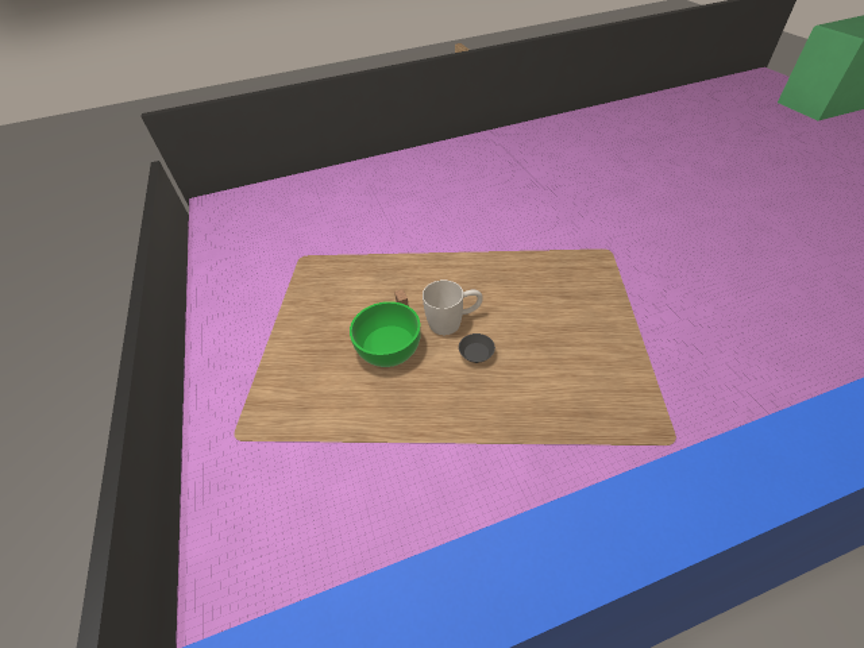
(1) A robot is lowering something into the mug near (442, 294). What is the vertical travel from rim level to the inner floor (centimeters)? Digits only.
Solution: 7.1
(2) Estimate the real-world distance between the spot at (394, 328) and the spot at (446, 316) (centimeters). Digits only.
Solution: 10.9
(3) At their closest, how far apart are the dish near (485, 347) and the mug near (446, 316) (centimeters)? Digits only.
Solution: 2.9
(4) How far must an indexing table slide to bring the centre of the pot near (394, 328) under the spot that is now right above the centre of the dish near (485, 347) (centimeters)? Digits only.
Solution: 15.5
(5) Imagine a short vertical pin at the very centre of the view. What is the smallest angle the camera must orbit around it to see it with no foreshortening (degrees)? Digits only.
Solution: 48
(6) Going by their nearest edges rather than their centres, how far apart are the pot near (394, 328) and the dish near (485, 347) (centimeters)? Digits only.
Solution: 6.7
